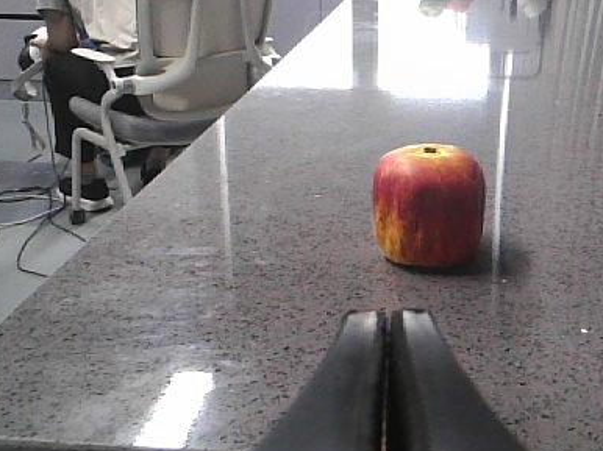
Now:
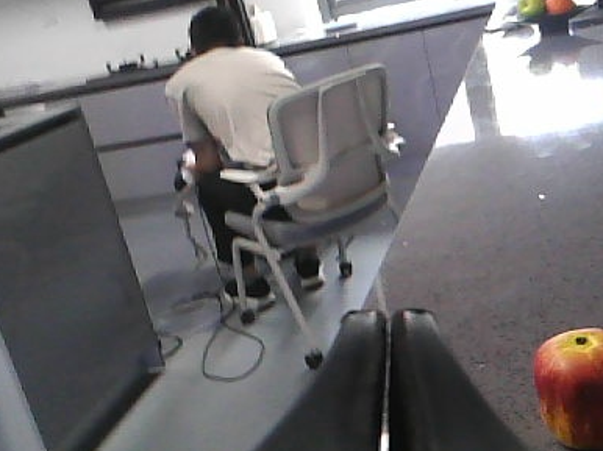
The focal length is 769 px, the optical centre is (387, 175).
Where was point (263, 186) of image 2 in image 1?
[118, 71]
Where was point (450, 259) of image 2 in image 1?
[305, 114]
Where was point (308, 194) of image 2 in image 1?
[168, 88]
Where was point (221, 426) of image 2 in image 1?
hidden
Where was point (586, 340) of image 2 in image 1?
[435, 150]
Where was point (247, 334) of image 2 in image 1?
[74, 234]
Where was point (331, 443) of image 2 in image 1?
on the gripper
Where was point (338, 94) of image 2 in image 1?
out of view
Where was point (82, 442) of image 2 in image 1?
out of view
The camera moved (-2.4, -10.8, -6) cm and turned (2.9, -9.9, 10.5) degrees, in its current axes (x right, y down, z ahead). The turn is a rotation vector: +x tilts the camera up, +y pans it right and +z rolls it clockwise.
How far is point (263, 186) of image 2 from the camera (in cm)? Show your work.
Same point in image 1: (118, 71)
Lens distortion: small
Without the rotation = (118, 71) rotated by (-2.9, 9.9, -10.5) degrees = (250, 150)
Disparity in y = 150 - 186 = -36 px
Pixels from centre = 150 - 175 = -25 px
Depth = (focal length · move down - pixels from centre · move ahead) / disparity = (769 · (-10.8) - (-25) · (-6)) / (-36) = (-8305.2 - 150) / (-36) = -8455.2 / (-36) = 234.9 cm
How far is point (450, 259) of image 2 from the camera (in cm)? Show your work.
Same point in image 1: (305, 114)
Lens distortion: small
Without the rotation = (305, 114) rotated by (-2.9, 9.9, -10.5) degrees = (431, 157)
Disparity in y = 157 - 259 = -102 px
Pixels from centre = 157 - 175 = -18 px
Depth = (focal length · move down - pixels from centre · move ahead) / disparity = (769 · (-10.8) - (-18) · (-6)) / (-102) = (-8305.2 - 108) / (-102) = -8413.2 / (-102) = 82.5 cm
